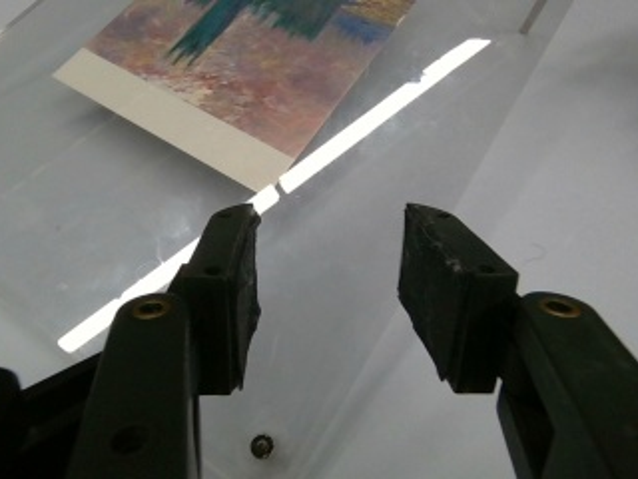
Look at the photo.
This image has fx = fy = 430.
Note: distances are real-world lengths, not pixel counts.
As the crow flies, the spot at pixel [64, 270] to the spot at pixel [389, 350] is fourteen centimetres.
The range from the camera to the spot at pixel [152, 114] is nineteen centimetres.
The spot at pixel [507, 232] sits twenty-one centimetres from the camera.
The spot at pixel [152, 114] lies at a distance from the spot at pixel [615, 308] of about twenty-two centimetres.
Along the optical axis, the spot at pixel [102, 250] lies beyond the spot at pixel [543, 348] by twelve centimetres.
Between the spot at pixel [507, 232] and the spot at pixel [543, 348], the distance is sixteen centimetres.
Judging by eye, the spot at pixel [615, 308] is nineteen centimetres from the camera.
